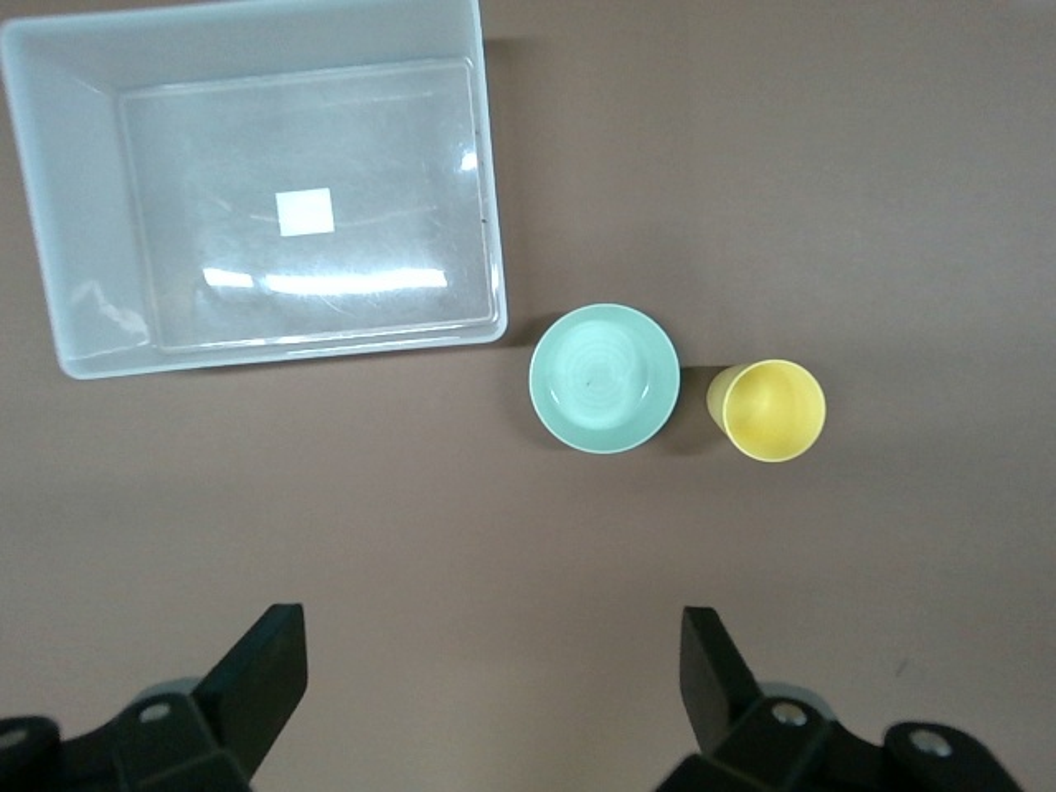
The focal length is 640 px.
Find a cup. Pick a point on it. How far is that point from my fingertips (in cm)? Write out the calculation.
Where the fingertips would meet: pixel (493, 644), depth ≈ 16.4 cm
Cup: pixel (773, 410), depth ≈ 52.8 cm
Forward = object depth − fingertip depth = 52.8 − 16.4 = 36.4 cm
Right of the fingertips ≈ 20.9 cm
Down from the fingertips ≈ -5.7 cm
Total distance = √(forward² + right² + down²) = √(36.4² + 20.9² + (-5.7)²) = 42.4 cm
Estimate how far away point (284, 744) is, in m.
0.594
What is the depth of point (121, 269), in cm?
51.7
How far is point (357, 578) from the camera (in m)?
0.573
